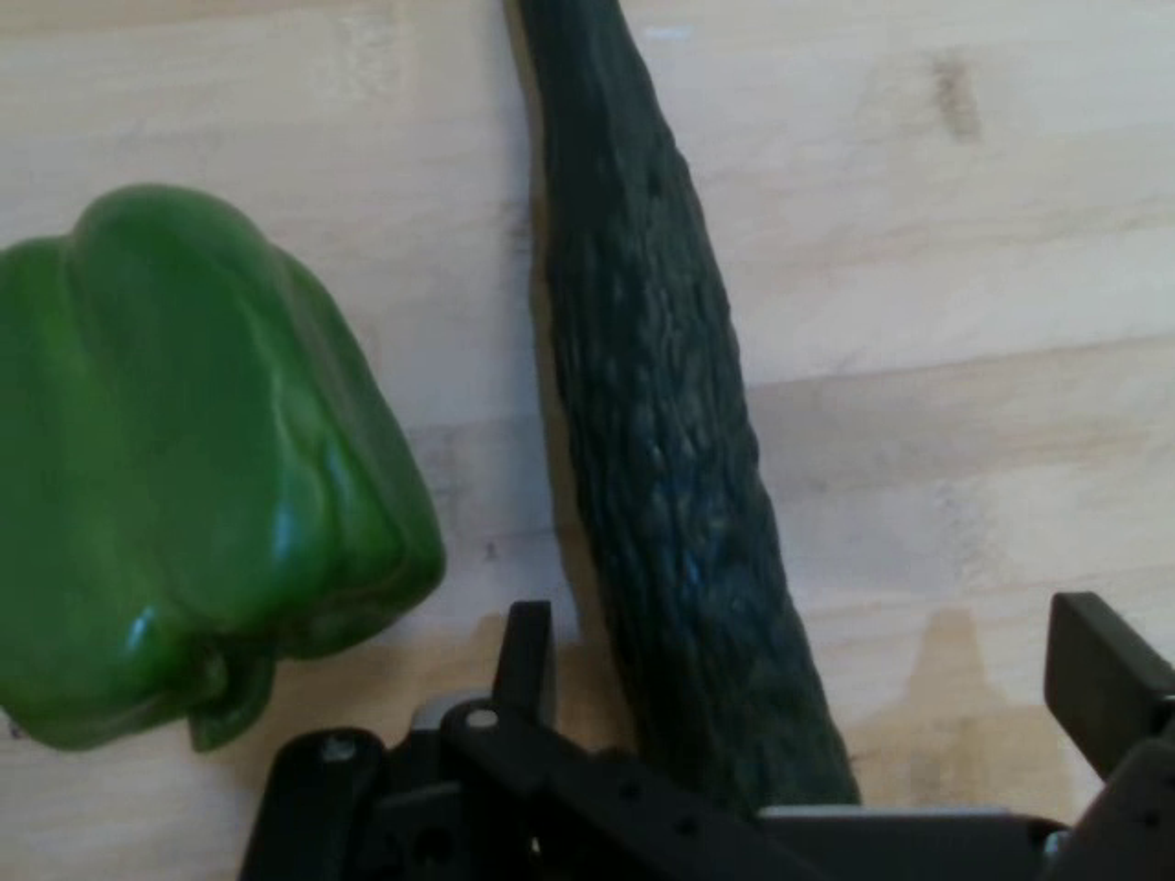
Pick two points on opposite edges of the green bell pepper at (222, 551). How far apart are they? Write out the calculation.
True size ~ 8.6 cm
Endpoints: (222, 202), (222, 742)
Size in the image = 742 - 202 = 540 px
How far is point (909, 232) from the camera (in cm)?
23.8
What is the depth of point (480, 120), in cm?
23.8
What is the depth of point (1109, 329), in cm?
23.6
